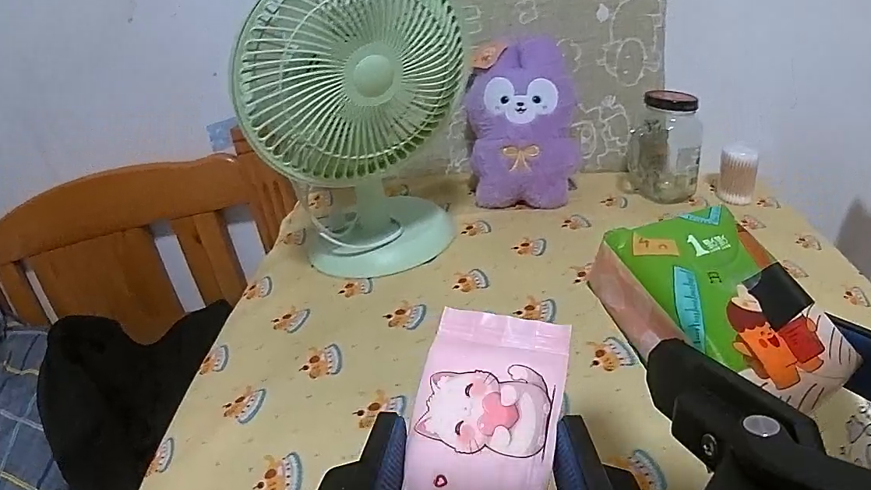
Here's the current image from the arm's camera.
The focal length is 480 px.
Before I do anything, I need to know how wide the purple plush toy at <519, 107> is.
Best guess: 12.4 cm.
How long would a straight line from the green desk fan at <350, 54> to the purple plush toy at <519, 107> be?
They're about 26.4 cm apart.
